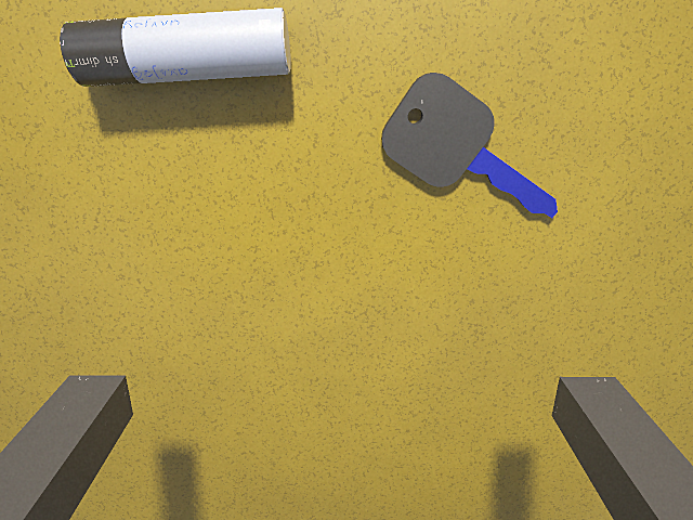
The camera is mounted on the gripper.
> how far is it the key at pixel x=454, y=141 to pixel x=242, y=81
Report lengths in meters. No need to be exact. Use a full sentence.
A string stretched from the key at pixel x=454, y=141 to pixel x=242, y=81 would measure 0.06 meters.
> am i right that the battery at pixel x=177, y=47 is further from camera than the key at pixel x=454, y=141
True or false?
False
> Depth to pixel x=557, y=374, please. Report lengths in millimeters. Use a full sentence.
Pixel x=557, y=374 lies at roughly 161 millimeters from the camera.
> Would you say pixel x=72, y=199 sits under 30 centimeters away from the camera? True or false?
True
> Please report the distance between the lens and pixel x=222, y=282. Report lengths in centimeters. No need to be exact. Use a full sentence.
Measured from the camera, pixel x=222, y=282 is 15 centimeters away.
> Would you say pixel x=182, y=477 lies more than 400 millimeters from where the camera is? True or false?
False
